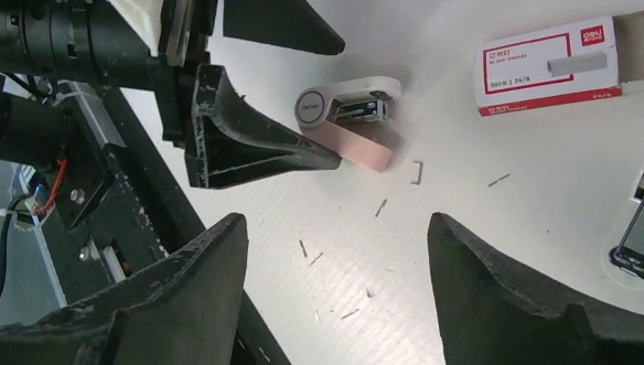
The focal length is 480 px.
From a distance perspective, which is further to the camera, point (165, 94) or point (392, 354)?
point (392, 354)

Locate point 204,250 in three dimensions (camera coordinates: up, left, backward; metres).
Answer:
(-0.016, 0.027, -0.110)

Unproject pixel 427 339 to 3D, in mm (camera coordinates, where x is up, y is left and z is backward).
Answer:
(-83, -56, -252)

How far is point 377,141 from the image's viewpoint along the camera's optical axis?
292 millimetres

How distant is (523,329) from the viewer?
7.3 cm

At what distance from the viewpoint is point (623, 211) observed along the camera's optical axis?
20.9 cm

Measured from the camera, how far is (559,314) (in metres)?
0.073

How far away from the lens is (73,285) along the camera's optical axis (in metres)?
0.430

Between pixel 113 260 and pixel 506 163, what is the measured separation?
32.9 cm

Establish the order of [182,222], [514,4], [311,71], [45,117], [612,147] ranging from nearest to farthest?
[612,147], [514,4], [311,71], [182,222], [45,117]

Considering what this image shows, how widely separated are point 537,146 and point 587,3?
0.262ft

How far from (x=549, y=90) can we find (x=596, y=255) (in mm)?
81

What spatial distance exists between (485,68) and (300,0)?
112 mm

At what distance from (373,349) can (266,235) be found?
4.20 inches

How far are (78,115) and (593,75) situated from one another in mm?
452

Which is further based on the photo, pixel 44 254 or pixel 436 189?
pixel 44 254

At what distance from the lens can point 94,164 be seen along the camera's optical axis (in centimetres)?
44.2

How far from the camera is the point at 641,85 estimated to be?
0.692ft

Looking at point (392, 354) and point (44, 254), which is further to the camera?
point (44, 254)

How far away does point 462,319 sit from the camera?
107 millimetres

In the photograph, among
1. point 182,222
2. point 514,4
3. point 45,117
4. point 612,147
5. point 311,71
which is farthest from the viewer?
point 45,117

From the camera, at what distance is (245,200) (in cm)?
34.5

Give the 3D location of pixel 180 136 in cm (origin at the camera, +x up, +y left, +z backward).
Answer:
(2.4, 7.4, -25.0)
